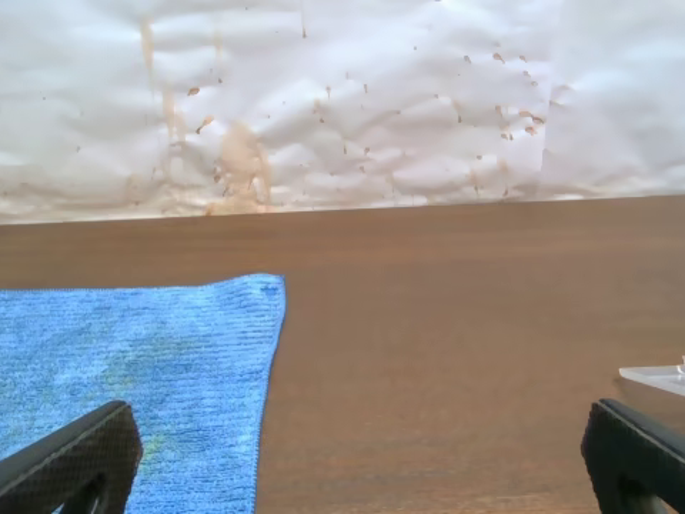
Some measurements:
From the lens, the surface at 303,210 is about 64 centimetres away.
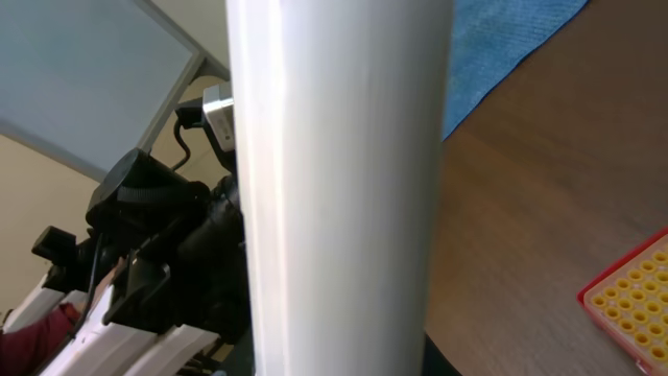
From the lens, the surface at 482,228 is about 37 centimetres away.
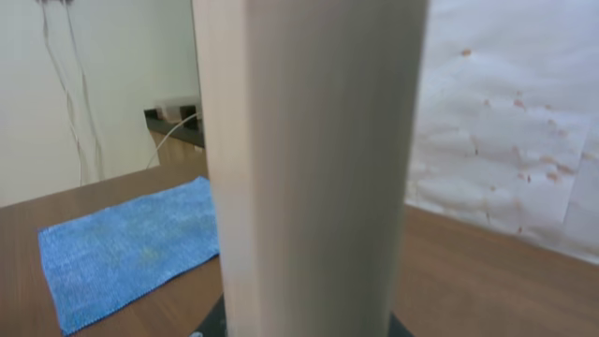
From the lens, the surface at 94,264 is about 43 centimetres away.
